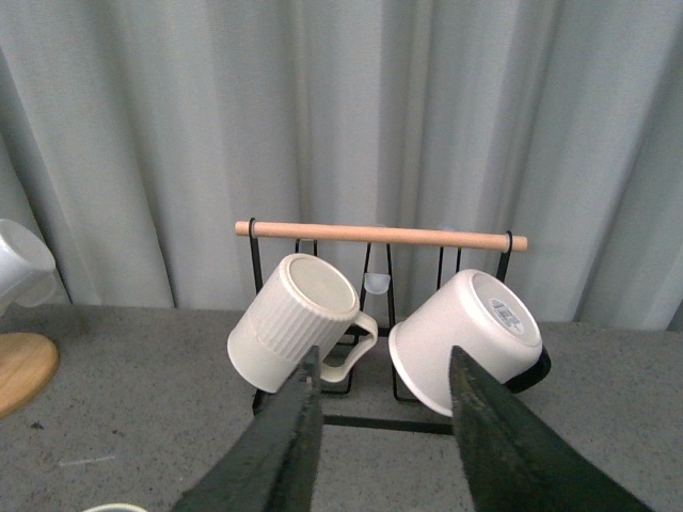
Quick one: depth of the point at (334, 413) in cm? Leave out the unit. 41.2
what is distance of the point at (17, 109) to the camera
(Unit: cm) Leave out the unit. 43.8
Guess how far the point at (172, 298) is from the lens. (Unit: cm) Leave out the unit. 56.5
Estimate the distance from the camera to the point at (229, 476). (Unit: cm) Leave out the unit. 6.1
Which is closest to the camera between the point at (85, 294) and the point at (335, 255)? point at (335, 255)
Does the point at (419, 462) fall at a range of less than 80 centimeters from the camera? yep
